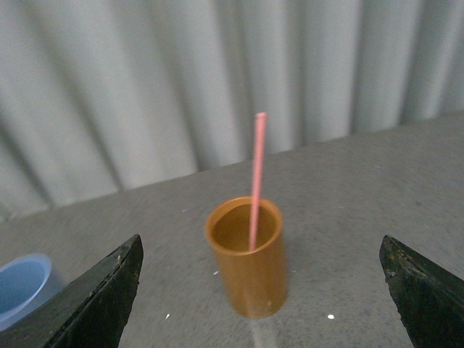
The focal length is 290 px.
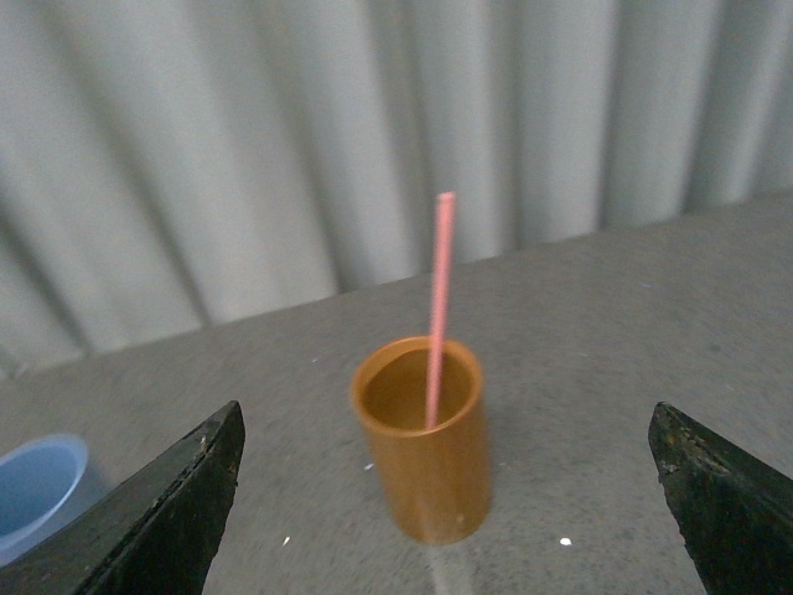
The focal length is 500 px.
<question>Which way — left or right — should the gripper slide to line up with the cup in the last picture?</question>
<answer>left</answer>
